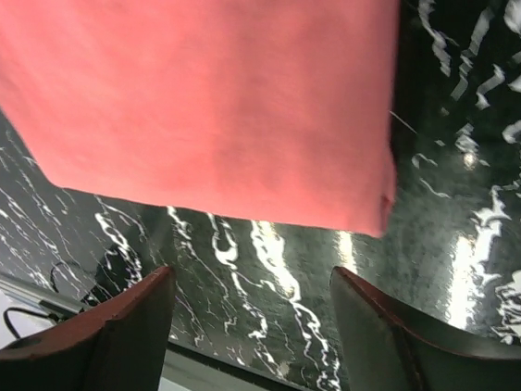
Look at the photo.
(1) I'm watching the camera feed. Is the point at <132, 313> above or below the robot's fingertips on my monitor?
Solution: Below.
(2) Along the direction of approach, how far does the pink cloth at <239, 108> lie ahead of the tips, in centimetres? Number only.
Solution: 5.2
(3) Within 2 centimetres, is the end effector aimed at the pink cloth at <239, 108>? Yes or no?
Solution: No.
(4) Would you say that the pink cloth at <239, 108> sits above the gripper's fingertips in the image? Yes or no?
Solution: Yes.
